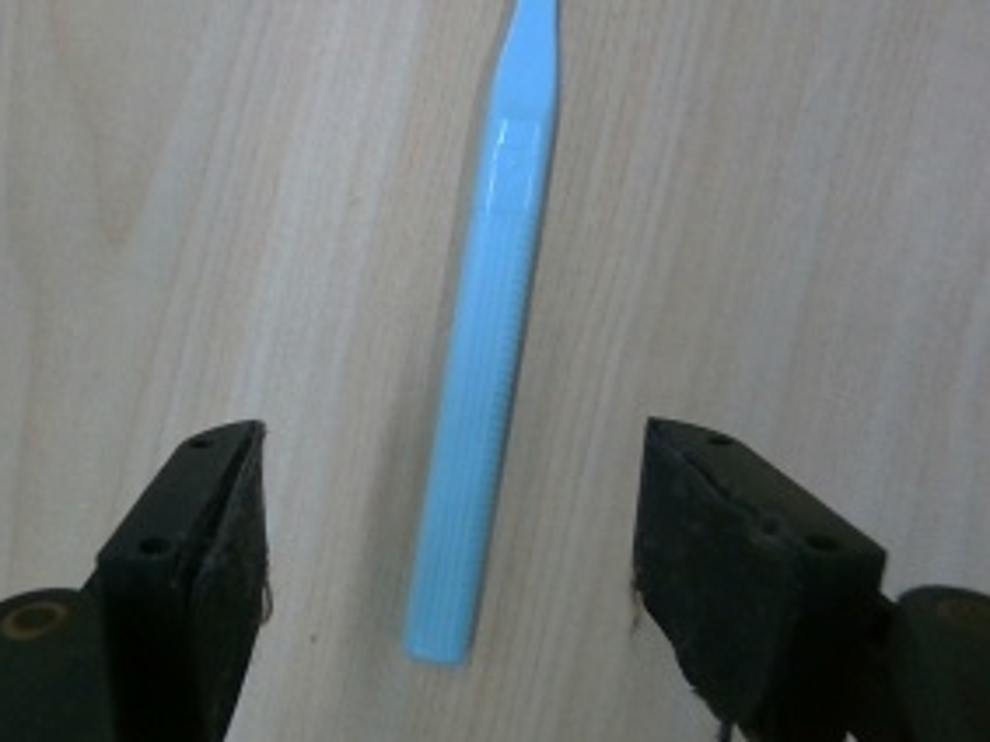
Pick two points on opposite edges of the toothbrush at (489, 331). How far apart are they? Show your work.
True size ≈ 1.3 cm
Edge pixels: (451, 325), (520, 336)
Size in the image = √((520 − 451)² + (336 − 325)²) = 70 px
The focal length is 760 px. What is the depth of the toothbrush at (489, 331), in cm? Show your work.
Depth = focal length × true size ÷ size in the image = 760 × 1.3 ÷ 70 = 14.1 cm
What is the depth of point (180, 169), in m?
0.15
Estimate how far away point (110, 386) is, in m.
0.16
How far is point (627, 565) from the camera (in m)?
0.15
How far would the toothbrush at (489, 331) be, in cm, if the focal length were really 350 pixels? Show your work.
Depth = focal length × true size ÷ size in the image = 350 × 1.3 ÷ 70 = 6.5 cm
